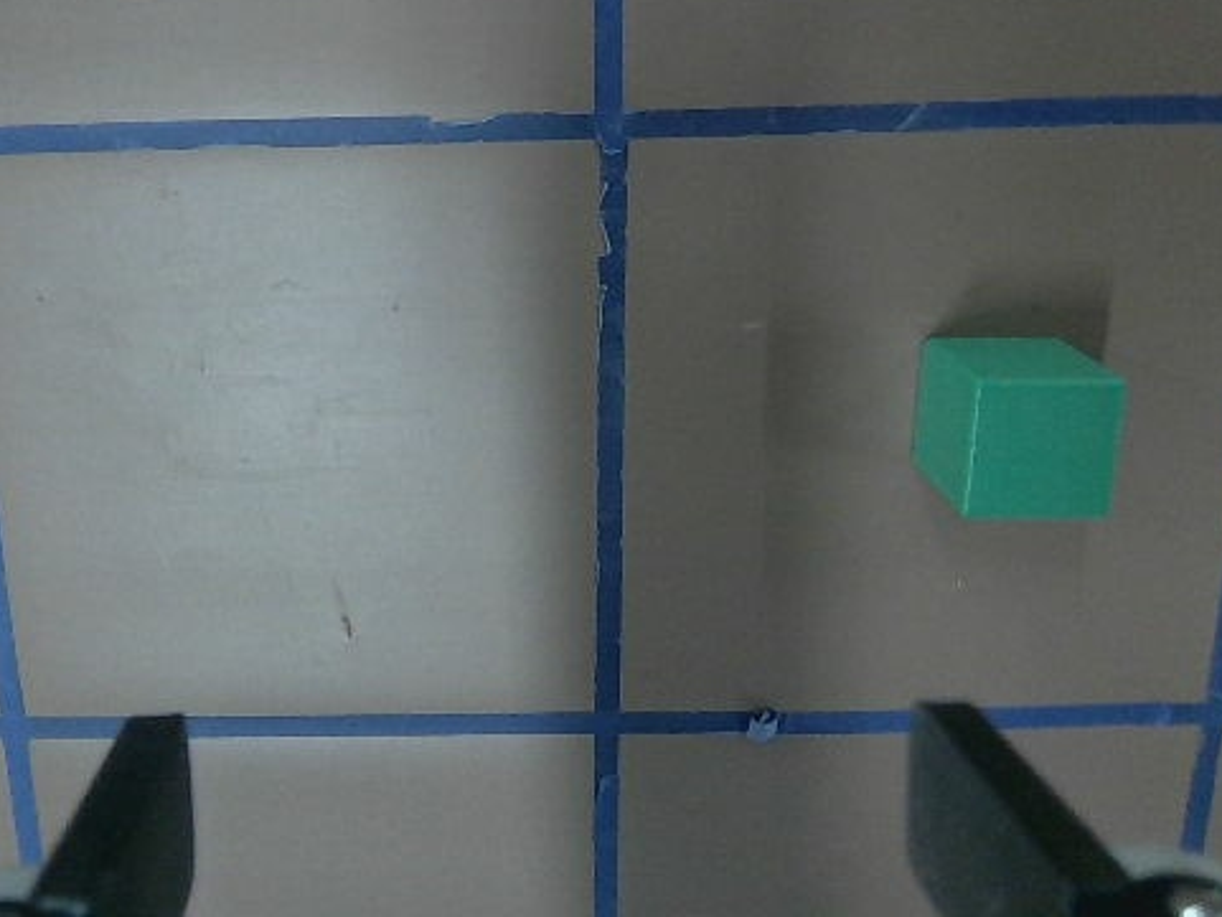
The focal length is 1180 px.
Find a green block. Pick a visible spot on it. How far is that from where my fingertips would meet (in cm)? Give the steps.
Where the fingertips would meet: at (540, 734), depth ≈ 16.0 cm
Green block: at (1017, 425), depth ≈ 38.3 cm
Forward = object depth − fingertip depth = 38.3 − 16.0 = 22.3 cm
Right of the fingertips ≈ 17.2 cm
Down from the fingertips ≈ -2.1 cm
Total distance = √(forward² + right² + down²) = √(22.3² + 17.2² + (-2.1)²) = 28.2 cm
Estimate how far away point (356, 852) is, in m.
0.493
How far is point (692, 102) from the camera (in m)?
0.409
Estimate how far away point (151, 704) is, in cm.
47.7
